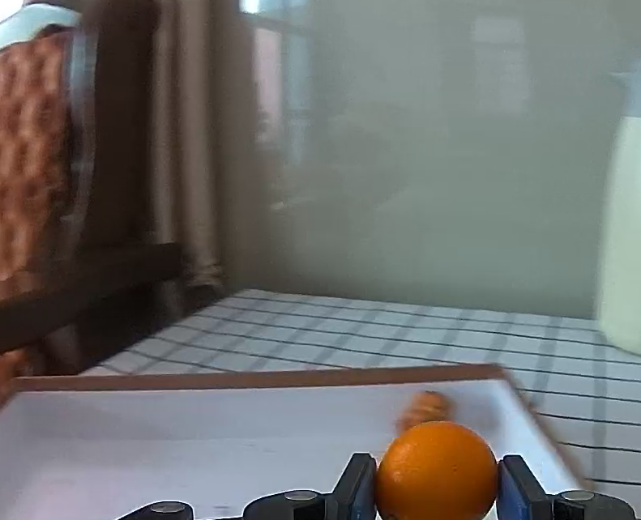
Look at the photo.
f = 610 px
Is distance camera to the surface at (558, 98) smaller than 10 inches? nope
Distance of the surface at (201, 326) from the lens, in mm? 630 millimetres
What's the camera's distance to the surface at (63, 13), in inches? 28.4 inches
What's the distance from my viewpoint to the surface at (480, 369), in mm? 368 millimetres
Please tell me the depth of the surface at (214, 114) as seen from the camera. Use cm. 77.9 centimetres
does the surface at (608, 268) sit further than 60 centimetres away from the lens nope
